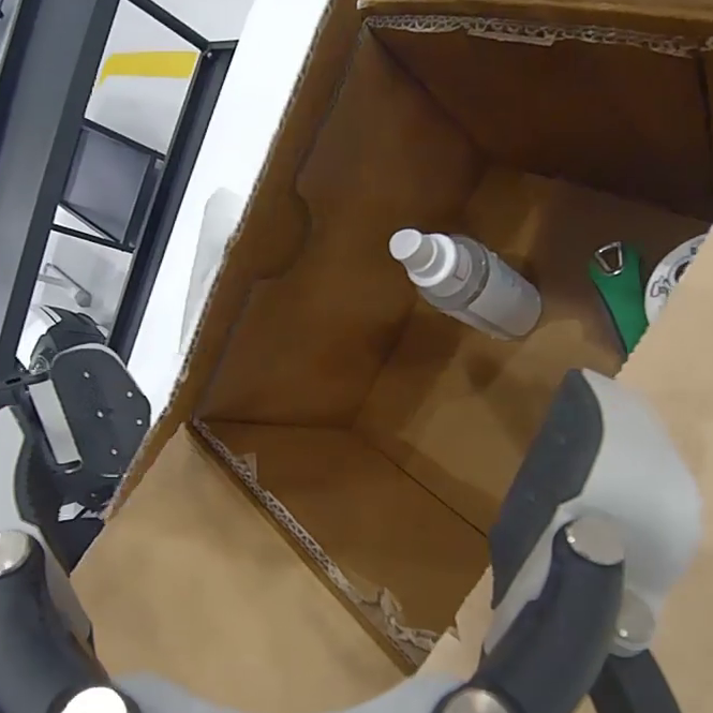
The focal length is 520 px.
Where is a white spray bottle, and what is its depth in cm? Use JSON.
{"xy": [468, 286], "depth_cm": 26.2}
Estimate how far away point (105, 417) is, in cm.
21.8
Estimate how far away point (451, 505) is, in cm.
34.6
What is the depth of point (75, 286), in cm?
192.2
